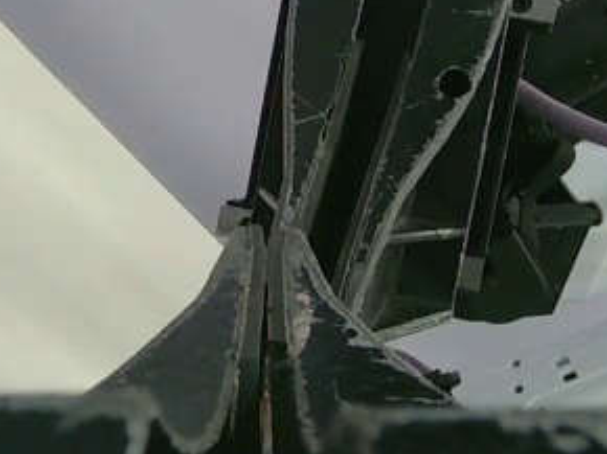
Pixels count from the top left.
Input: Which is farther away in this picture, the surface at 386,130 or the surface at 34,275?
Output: The surface at 34,275.
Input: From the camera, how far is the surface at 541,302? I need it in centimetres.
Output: 34.9 cm.
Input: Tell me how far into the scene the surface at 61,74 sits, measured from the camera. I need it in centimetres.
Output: 78.1 cm.
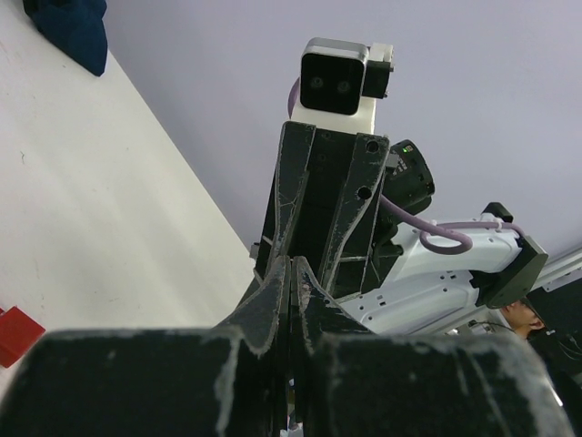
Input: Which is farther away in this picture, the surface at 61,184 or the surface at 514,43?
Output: The surface at 514,43.
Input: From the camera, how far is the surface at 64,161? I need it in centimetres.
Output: 42.0 cm.
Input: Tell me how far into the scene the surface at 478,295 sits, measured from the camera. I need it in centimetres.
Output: 47.6 cm.
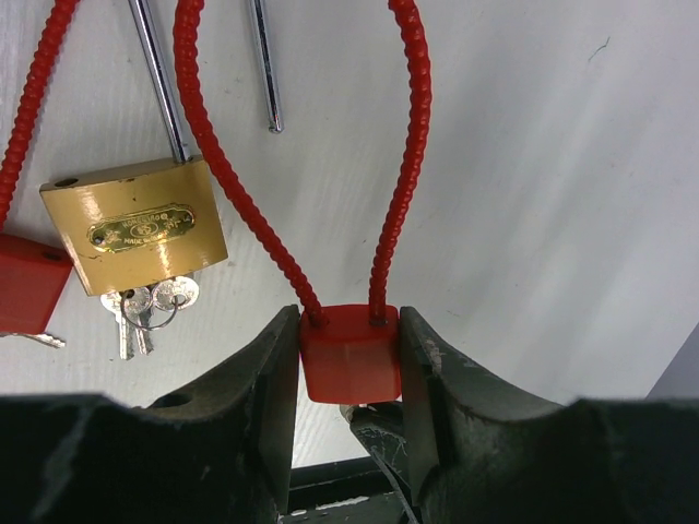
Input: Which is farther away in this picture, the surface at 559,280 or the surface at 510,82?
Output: The surface at 559,280.
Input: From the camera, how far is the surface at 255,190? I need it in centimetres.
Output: 19.0 cm.
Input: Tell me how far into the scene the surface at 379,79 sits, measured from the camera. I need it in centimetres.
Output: 19.1 cm.
